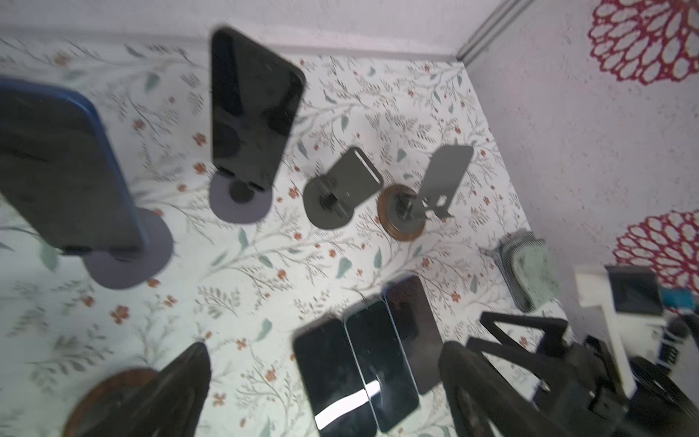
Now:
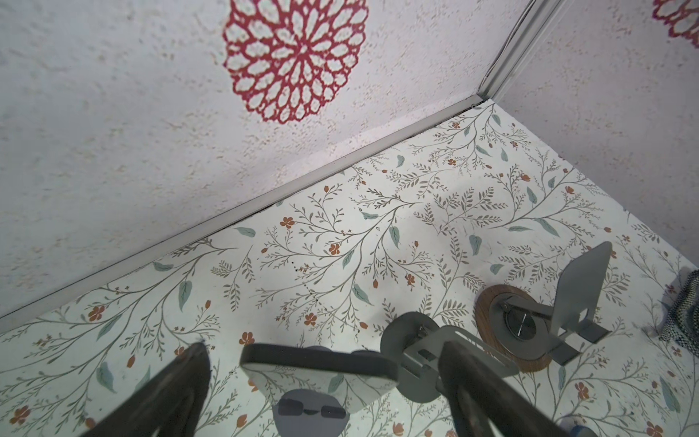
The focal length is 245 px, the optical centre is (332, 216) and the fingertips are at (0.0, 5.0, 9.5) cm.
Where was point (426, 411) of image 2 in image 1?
[321, 234]
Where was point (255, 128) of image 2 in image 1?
out of view
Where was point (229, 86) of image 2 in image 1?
out of view
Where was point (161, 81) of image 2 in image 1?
out of view
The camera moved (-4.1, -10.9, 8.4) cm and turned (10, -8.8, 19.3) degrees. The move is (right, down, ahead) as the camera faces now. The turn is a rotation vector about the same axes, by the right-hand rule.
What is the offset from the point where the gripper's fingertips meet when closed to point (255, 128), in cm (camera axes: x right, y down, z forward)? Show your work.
Match in image 1: out of view, so can't triangulate
Depth ≈ 28.6 cm
Right of the camera ≈ -9.1 cm
Down from the camera ≈ -9.6 cm
Offset = (right, down, depth) - fingertips = (-9.1, -9.6, 28.6) - (0.0, 5.0, 9.5) = (-9.1, -14.6, 19.1) cm
Between the fingers? no
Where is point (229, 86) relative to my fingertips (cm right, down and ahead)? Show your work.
Match in image 1: out of view, so can't triangulate
Depth ≈ 23.5 cm
Right of the camera ≈ -9.9 cm
Down from the camera ≈ -11.7 cm
Offset = (right, down, depth) - fingertips = (-9.9, -11.7, 23.5) - (0.0, 5.0, 9.5) = (-9.9, -16.7, 14.0) cm
Between the fingers? no
